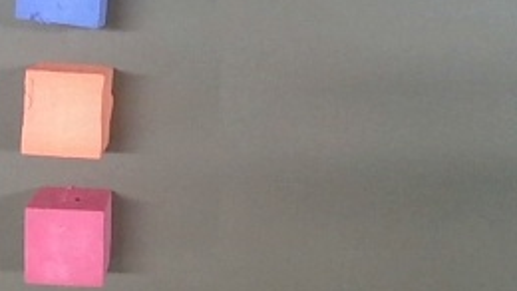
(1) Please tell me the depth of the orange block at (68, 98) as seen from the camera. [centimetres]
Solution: It's 56.6 cm away.
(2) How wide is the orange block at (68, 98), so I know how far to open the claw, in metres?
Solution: About 0.063 m.
